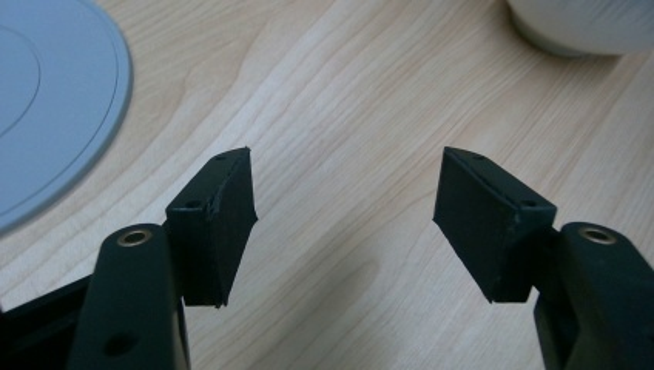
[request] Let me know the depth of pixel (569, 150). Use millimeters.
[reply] 173 millimeters
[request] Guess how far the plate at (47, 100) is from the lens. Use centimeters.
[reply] 15.2 centimeters
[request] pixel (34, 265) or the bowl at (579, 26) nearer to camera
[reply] pixel (34, 265)
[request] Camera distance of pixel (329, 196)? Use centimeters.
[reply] 15.1 centimeters
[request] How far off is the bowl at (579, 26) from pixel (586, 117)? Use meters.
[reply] 0.050 meters
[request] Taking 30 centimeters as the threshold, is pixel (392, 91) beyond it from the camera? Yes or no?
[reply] no
